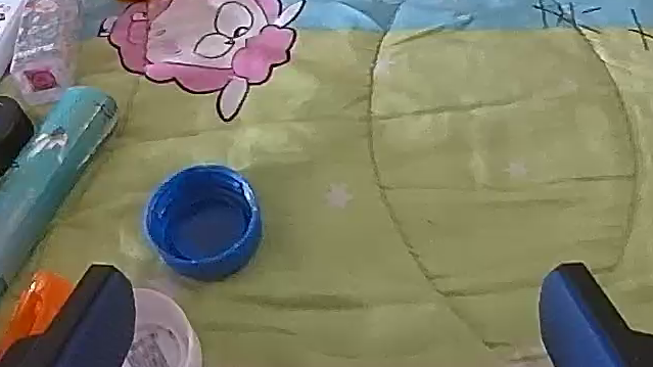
Query: Is the light-blue tube at (x=8, y=226) the wrong answer to 'which is more to the left in this image, the light-blue tube at (x=8, y=226) or the blue cap at (x=201, y=221)?'
Result: no
Query: Of the left or right border of the picture, which does the light-blue tube at (x=8, y=226) sit nearer to?
Result: left
Query: Suppose the image is mirrored across its vertical midline. Is the blue cap at (x=201, y=221) then left or right of centre?
Result: right
